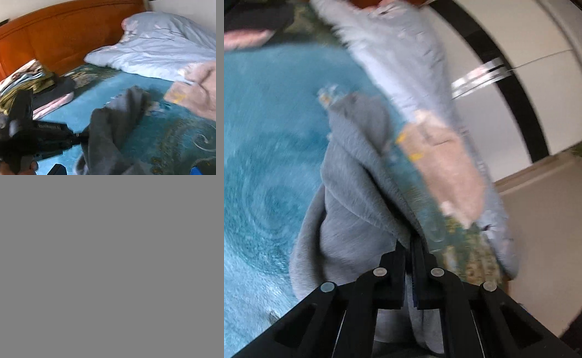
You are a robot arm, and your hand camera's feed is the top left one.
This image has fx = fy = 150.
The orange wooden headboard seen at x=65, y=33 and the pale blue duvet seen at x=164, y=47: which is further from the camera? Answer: The orange wooden headboard is farther.
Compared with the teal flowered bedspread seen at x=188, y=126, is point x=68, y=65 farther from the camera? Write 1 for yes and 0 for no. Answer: 1
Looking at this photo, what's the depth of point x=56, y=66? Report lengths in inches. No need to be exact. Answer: The camera is 45 in from point x=56, y=66.
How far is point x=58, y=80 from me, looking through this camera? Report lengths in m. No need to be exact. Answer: The depth is 0.68 m.
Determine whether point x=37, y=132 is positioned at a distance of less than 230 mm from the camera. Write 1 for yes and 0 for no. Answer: 1
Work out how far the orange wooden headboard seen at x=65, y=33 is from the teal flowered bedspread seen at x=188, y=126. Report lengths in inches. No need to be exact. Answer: Around 44 in, point to point.
